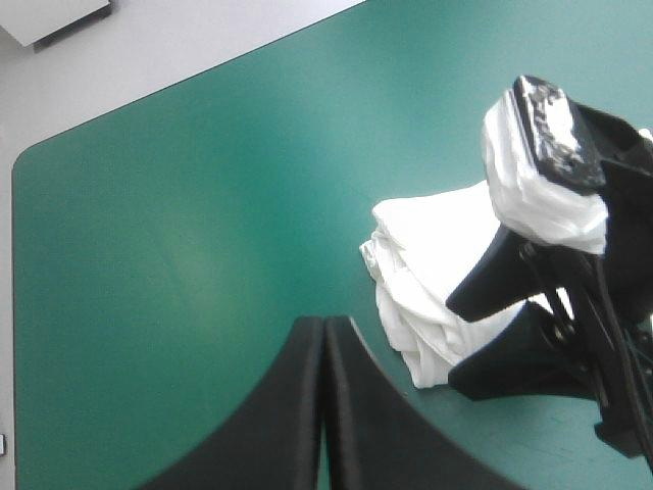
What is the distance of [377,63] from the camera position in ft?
1.824

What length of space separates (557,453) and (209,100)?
1.613ft

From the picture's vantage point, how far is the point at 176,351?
476 mm

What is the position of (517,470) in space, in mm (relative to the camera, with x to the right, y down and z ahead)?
(142, 182, 370)

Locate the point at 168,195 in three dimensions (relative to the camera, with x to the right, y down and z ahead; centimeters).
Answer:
(-16.9, -2.7, 55.6)

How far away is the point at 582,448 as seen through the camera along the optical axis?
0.365 meters

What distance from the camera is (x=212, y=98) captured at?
23.60 inches

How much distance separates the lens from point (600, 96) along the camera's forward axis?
0.471 m

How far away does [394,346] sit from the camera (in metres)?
0.417

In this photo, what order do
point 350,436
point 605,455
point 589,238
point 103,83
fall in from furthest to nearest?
1. point 103,83
2. point 605,455
3. point 589,238
4. point 350,436

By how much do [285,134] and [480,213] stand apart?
0.751ft

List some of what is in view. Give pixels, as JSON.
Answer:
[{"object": "T-shirt", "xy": [429, 255]}]

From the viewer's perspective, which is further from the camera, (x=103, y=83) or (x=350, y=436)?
(x=103, y=83)

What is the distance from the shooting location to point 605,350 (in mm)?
198

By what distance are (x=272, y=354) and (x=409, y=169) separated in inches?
8.53

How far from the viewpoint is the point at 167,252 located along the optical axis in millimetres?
525

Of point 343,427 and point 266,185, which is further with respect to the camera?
point 266,185

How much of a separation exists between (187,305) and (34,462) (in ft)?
0.640
